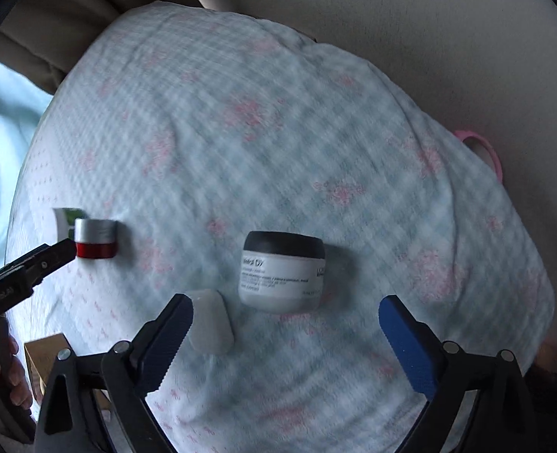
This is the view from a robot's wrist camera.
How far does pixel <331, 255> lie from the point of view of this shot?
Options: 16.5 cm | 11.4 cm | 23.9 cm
16.5 cm
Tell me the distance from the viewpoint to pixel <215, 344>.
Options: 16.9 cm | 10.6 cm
16.9 cm
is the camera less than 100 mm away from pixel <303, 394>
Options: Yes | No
No
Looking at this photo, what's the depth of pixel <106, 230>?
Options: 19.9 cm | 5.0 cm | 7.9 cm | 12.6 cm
19.9 cm
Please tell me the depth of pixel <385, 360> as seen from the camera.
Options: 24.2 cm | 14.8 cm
14.8 cm
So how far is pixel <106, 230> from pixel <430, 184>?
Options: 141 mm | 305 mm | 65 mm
305 mm
